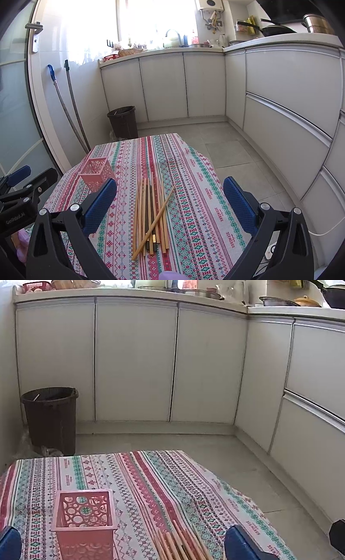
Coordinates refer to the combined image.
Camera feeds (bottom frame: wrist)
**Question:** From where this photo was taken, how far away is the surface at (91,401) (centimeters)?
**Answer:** 124.2

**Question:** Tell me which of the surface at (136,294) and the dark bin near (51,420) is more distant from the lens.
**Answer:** surface at (136,294)

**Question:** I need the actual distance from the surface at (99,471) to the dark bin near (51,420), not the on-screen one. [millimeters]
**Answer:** 542

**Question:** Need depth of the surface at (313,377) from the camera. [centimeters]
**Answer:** 86.6

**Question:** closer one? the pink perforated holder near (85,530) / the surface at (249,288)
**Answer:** pink perforated holder near (85,530)

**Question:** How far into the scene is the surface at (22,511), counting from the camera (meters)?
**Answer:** 0.372

